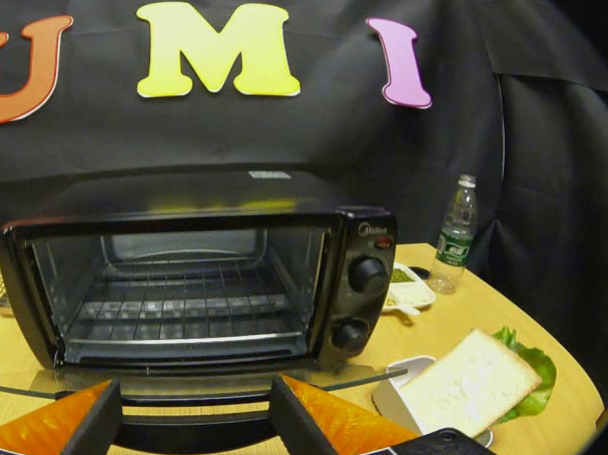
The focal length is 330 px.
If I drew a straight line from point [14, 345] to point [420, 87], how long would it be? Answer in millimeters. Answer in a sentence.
The direct distance between point [14, 345] and point [420, 87] works out to 979 mm.
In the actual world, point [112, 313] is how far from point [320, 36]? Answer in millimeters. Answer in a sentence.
distance from point [112, 313] to point [320, 36] is roughly 726 mm
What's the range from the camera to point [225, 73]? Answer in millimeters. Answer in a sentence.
In this image, the depth of point [225, 73] is roughly 554 mm.
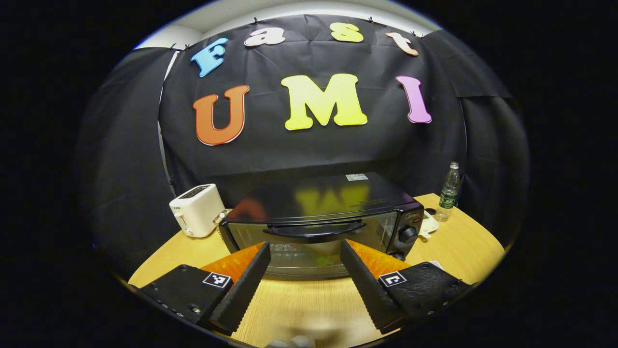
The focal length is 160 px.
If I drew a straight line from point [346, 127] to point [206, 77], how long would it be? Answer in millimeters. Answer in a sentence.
The direct distance between point [346, 127] and point [206, 77] works out to 738 mm.
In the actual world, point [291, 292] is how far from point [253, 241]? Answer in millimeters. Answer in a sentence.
distance from point [291, 292] to point [253, 241] is roughly 148 mm
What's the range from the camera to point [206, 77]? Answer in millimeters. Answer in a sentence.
In this image, the depth of point [206, 77] is roughly 474 mm.
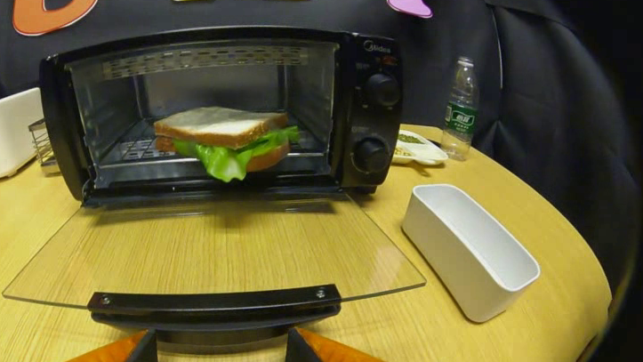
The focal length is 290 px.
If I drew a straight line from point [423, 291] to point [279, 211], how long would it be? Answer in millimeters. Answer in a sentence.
The direct distance between point [423, 291] and point [279, 211] works out to 154 mm.
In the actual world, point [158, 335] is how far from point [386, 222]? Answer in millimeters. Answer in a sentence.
distance from point [158, 335] to point [386, 222] is roughly 222 mm
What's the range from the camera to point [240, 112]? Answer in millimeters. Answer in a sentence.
In this image, the depth of point [240, 112] is roughly 277 mm.
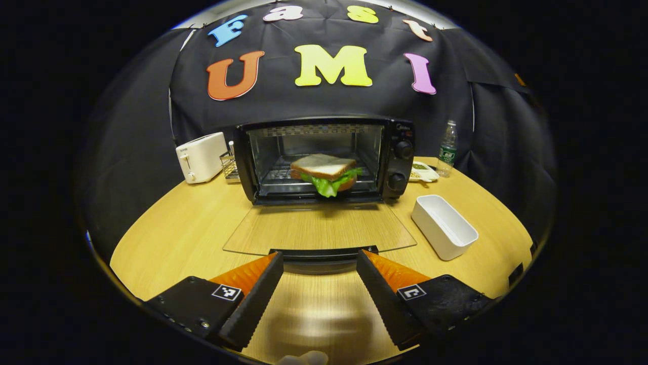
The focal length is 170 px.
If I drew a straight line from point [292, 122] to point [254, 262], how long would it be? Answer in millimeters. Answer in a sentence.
The direct distance between point [292, 122] and point [254, 262] works out to 224 mm.
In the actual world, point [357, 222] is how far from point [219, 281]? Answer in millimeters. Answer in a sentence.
distance from point [357, 222] to point [219, 281] is roughly 237 mm
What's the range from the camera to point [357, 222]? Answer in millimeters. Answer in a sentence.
In this image, the depth of point [357, 222] is roughly 272 mm.
